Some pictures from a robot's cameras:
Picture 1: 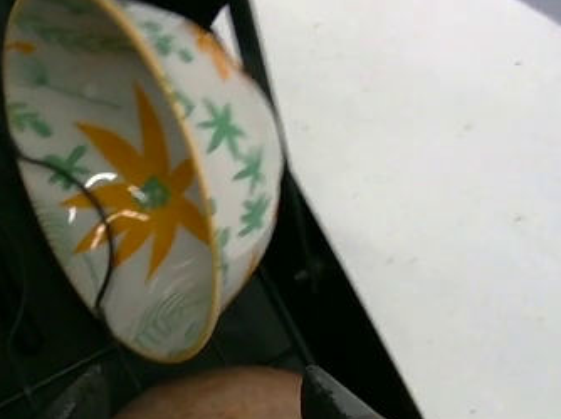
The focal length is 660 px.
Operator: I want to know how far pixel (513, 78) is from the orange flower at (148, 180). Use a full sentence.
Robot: From pixel (513, 78) to the orange flower at (148, 180) it is 31 cm.
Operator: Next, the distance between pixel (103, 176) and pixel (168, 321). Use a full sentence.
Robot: The 3D distance between pixel (103, 176) and pixel (168, 321) comes to 6 cm.
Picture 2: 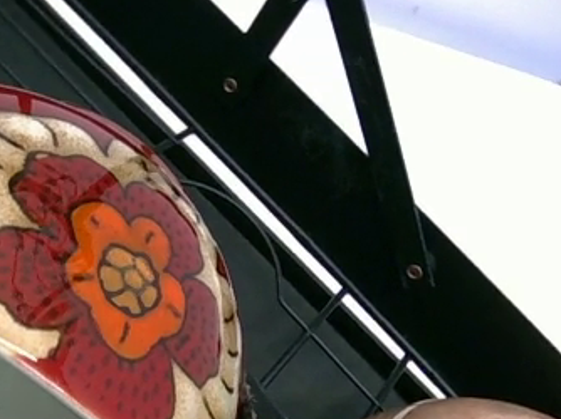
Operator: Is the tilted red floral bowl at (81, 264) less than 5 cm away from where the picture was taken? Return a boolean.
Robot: False
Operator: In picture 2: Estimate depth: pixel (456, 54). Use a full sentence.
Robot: The range from the camera to pixel (456, 54) is 57 cm.
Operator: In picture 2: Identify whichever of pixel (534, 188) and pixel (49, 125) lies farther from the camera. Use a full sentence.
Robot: Between pixel (534, 188) and pixel (49, 125), the greater distance from the camera belongs to pixel (534, 188).
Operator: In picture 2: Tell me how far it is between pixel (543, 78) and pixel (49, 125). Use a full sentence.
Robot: Taking depth into account, pixel (543, 78) and pixel (49, 125) are 65 cm apart.
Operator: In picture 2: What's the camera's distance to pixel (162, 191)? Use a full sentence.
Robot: The z-distance from the camera to pixel (162, 191) is 12 cm.
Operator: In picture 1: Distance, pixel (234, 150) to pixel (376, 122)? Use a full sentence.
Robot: Between pixel (234, 150) and pixel (376, 122), the distance is 23 cm.
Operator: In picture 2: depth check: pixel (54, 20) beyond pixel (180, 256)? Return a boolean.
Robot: True
